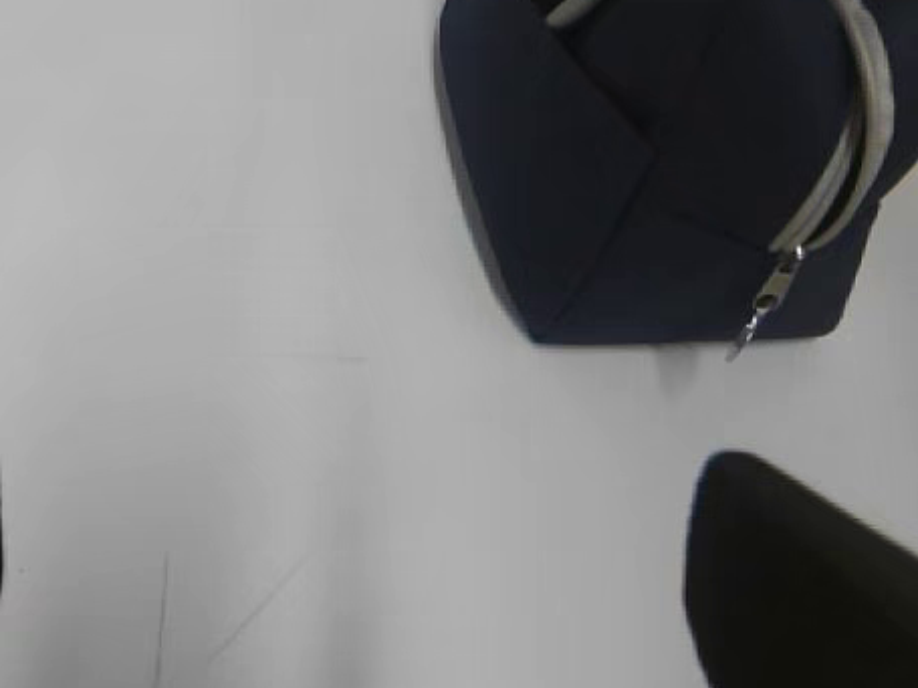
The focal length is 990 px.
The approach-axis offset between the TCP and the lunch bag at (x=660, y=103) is nineteen centimetres.
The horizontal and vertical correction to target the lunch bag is nine centimetres right and two centimetres up.
